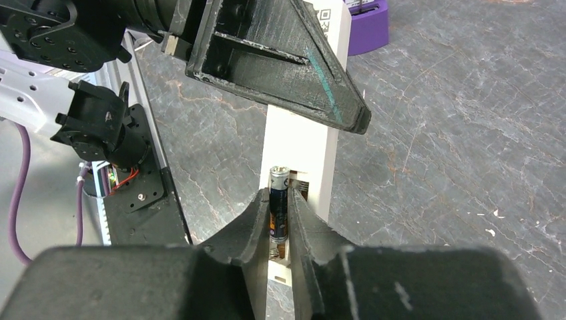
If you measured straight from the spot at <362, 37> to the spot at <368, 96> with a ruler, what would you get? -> 9.6 cm
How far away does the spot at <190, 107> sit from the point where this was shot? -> 50.6 cm
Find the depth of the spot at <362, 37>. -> 45.2 cm
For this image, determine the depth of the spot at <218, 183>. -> 43.8 cm
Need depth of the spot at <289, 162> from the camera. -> 14.7 cm
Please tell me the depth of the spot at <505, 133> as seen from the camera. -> 38.3 cm
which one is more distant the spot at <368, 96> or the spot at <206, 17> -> the spot at <368, 96>
